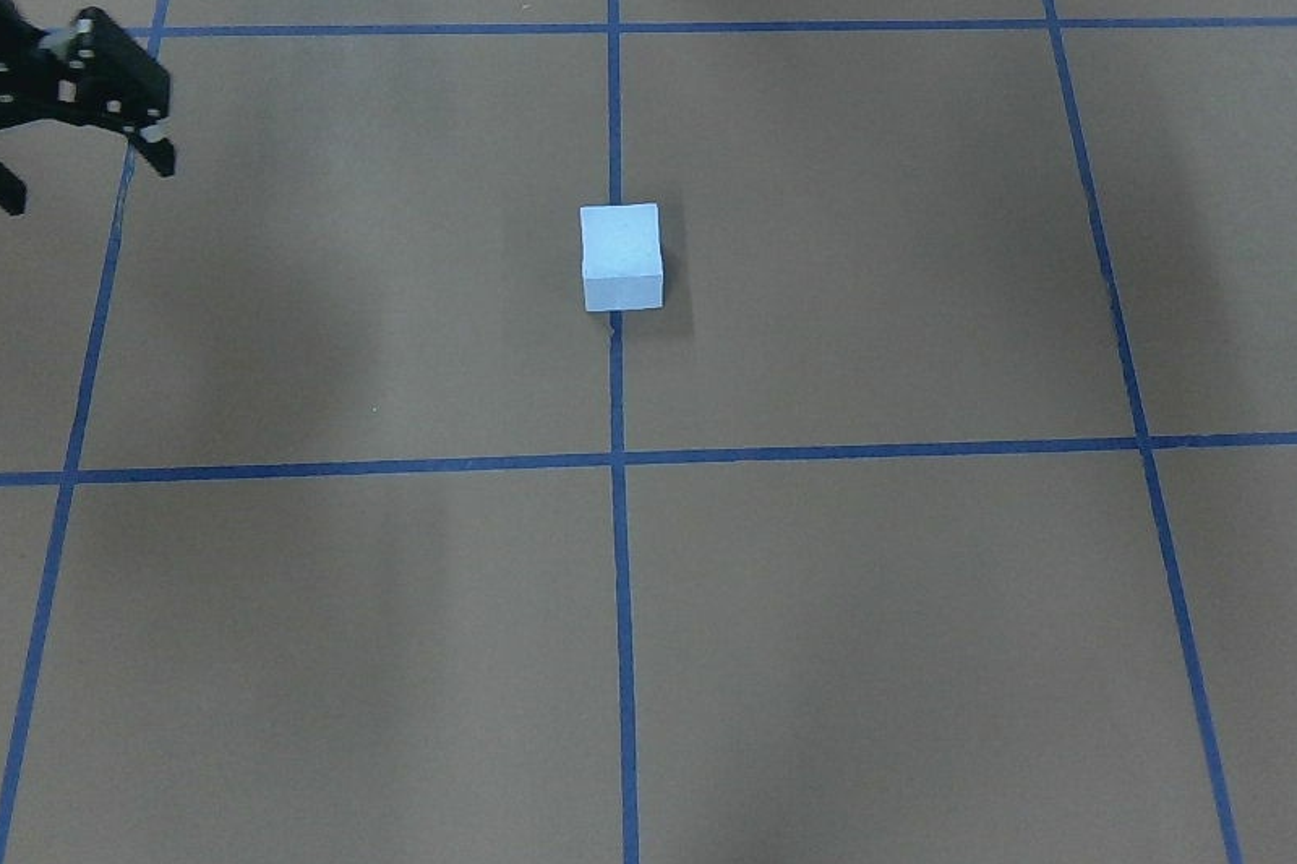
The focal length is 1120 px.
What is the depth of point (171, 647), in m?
0.76
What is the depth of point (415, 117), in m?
0.95
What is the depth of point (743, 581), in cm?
80.2
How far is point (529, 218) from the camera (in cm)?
91.4
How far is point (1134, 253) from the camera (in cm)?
92.7
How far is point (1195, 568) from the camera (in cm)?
81.7
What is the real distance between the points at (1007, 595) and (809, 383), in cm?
21.2
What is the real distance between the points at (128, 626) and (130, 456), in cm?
12.3
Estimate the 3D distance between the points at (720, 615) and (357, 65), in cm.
55.8
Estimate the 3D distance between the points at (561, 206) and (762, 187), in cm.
16.8
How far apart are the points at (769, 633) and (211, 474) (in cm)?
41.9
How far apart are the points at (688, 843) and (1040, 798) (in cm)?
23.8
